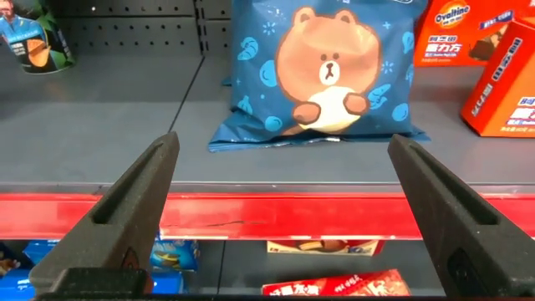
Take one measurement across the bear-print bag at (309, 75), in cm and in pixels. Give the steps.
Actual size ~ 16.4 cm
Opposite edges: (231, 75), (413, 75)
Apparent size = 413 - 231 = 182 px
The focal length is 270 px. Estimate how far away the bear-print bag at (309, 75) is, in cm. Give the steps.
Distance = focal length * actual size / apparent size = 270 * 16.4 / 182 = 24.3 cm
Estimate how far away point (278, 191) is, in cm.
23.1
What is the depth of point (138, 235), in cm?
8.3
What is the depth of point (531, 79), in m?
0.23
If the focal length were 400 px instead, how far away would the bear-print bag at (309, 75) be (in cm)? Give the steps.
Distance = focal length * actual size / apparent size = 400 * 16.4 / 182 = 36.0 cm
